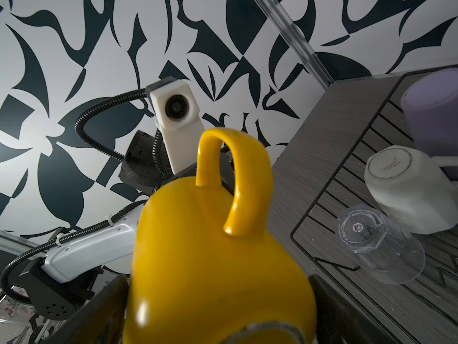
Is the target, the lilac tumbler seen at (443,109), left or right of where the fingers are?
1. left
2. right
2

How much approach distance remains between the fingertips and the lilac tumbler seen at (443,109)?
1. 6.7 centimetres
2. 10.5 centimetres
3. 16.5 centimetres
3

